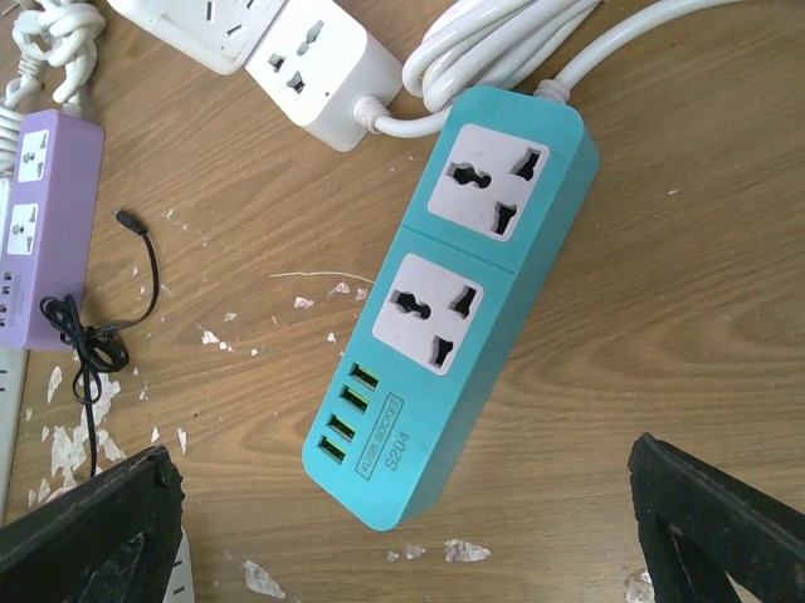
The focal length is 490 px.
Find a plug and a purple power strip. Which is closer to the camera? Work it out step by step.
Plug: at (317, 63), depth ≈ 20.7 cm
Purple power strip: at (45, 225), depth ≈ 31.2 cm
Compare the depths: 20.7 < 31.2
Answer: plug
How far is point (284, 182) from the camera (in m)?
0.252
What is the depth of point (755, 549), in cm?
6.2
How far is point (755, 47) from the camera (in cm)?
15.7
